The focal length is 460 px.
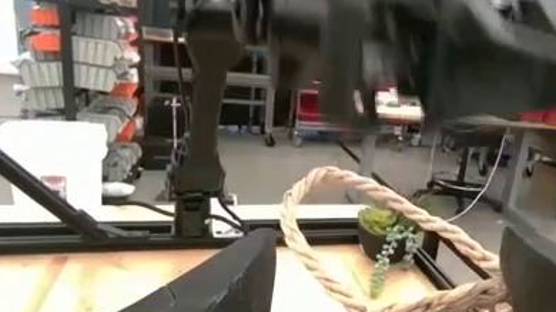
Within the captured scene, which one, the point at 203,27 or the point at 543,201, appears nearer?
the point at 203,27

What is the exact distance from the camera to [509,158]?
312.4 centimetres

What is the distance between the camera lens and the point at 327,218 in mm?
852

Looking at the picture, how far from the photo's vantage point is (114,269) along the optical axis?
0.684 m

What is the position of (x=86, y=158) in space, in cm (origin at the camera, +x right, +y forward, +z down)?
(-85.3, 221.3, 1.5)

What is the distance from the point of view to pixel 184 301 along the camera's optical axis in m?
0.071

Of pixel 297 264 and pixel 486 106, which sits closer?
pixel 486 106

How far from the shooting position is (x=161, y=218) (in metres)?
0.826

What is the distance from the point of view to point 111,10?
2520 mm

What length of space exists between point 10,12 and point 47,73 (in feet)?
9.780

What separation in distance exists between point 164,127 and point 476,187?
2.370 metres

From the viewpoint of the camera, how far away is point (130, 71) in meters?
2.478

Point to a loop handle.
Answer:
[311, 228]

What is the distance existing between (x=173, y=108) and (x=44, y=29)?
135.5 centimetres

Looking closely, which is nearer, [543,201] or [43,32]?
[43,32]

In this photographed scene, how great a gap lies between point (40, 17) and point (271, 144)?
2.148 metres

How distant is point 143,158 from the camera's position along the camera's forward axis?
338.7 centimetres

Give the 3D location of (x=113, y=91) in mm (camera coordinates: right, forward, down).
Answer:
(-928, 2796, -365)
